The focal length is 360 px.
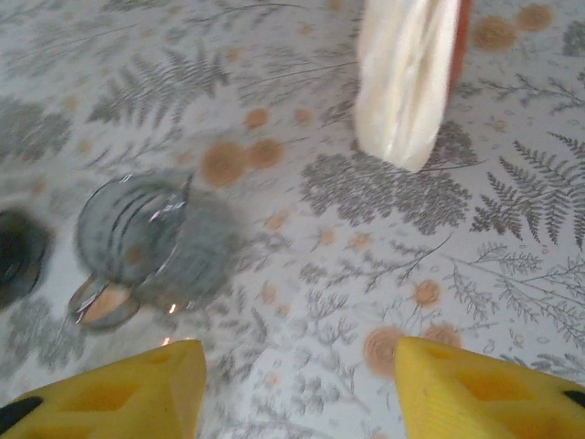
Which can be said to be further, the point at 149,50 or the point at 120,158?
the point at 149,50

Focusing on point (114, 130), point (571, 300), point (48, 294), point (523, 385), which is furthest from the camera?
point (114, 130)

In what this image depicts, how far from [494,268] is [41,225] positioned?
0.419 meters

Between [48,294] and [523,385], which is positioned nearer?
[523,385]

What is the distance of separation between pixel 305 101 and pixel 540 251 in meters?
0.241

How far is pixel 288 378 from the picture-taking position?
28.6 centimetres

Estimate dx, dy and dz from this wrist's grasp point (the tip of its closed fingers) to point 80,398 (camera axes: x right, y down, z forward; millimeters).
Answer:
(-41, -3, -28)

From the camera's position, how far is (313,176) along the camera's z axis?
32.5 cm

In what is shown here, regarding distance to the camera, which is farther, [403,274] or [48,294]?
[48,294]

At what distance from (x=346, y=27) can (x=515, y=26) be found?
0.159 metres

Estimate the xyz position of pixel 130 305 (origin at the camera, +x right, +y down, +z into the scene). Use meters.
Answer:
(-0.148, 0.077, 0.319)

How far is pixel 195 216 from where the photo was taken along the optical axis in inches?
10.74

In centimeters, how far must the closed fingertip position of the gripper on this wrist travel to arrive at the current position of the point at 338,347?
20.7

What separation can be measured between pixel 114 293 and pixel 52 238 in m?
0.091

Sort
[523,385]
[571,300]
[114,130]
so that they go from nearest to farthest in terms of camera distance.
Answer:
[523,385] < [571,300] < [114,130]

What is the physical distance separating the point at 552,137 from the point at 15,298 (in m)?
0.507

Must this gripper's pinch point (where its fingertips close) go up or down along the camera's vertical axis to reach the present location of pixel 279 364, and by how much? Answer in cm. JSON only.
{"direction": "down", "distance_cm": 8.2}

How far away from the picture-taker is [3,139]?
38.5 centimetres

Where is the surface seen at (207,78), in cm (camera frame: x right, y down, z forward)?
(-9.0, -14.6, 36.7)

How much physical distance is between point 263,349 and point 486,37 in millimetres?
350

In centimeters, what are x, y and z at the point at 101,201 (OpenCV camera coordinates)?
(-13.2, -1.2, 24.2)

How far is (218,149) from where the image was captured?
345 millimetres

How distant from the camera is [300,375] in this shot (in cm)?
28.5

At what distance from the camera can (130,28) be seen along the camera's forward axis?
1.306 ft

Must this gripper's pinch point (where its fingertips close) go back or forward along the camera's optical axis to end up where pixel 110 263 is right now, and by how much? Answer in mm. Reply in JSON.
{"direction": "forward", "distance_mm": 157}

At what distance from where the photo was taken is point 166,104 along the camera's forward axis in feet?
1.201

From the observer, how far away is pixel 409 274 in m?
0.292
